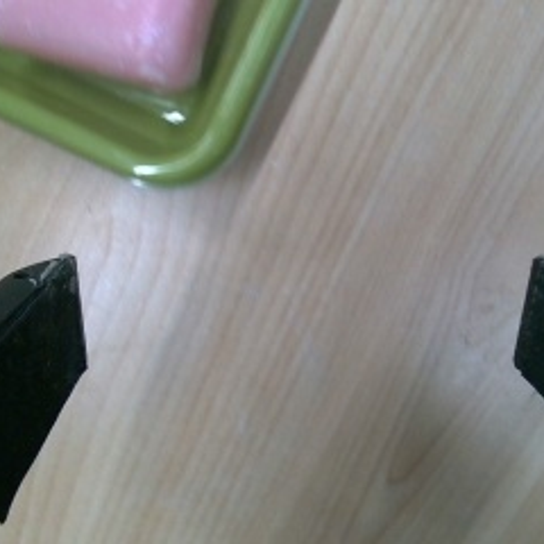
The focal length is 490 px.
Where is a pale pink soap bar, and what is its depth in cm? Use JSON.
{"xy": [134, 39], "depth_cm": 11.4}
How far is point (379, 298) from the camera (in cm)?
16.7
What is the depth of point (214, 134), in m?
0.12
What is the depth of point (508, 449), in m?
0.18
